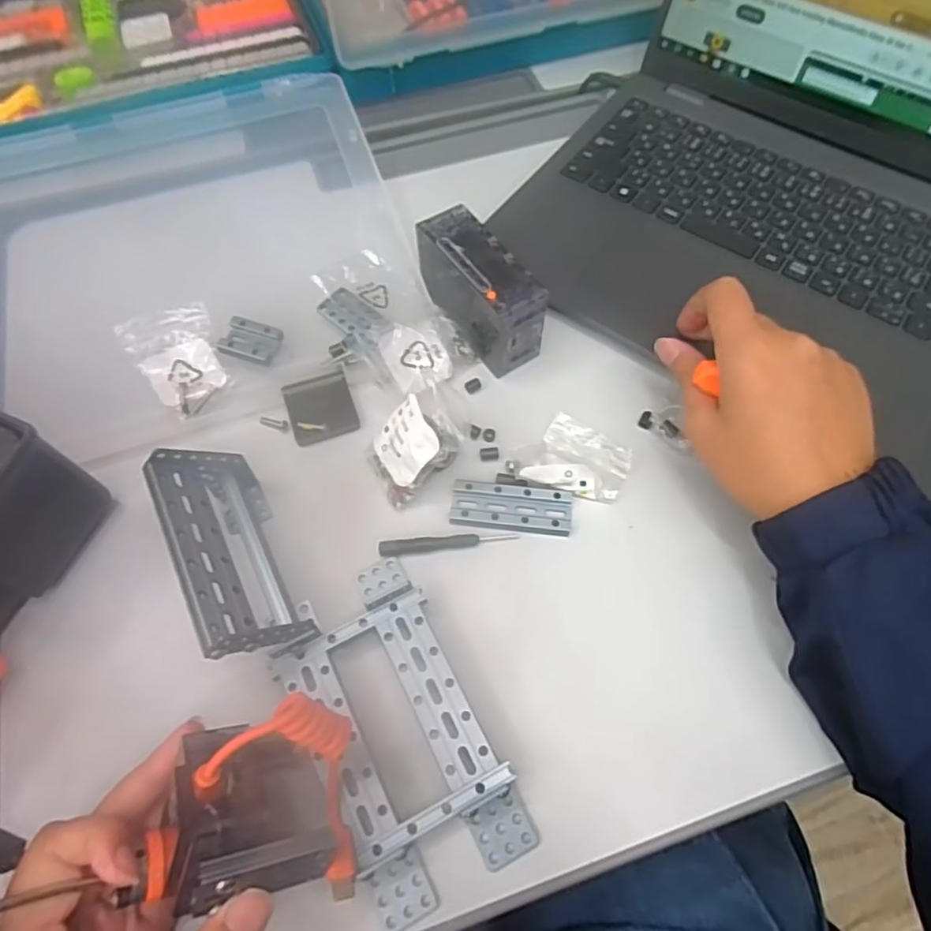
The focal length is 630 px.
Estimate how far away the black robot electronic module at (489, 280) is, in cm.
37.4
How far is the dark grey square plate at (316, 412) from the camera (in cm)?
36.8
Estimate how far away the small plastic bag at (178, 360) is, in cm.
37.1
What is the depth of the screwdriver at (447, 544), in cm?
32.9
